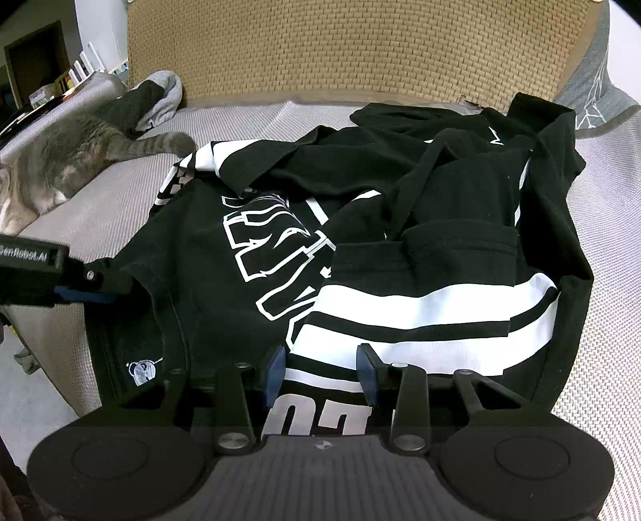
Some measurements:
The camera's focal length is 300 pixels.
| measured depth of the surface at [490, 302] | 0.150 metres |
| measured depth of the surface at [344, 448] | 0.055 metres |
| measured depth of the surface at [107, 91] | 0.523 metres |
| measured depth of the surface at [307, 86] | 0.493 metres |
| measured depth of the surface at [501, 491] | 0.037 metres |
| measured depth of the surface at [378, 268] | 0.189 metres |
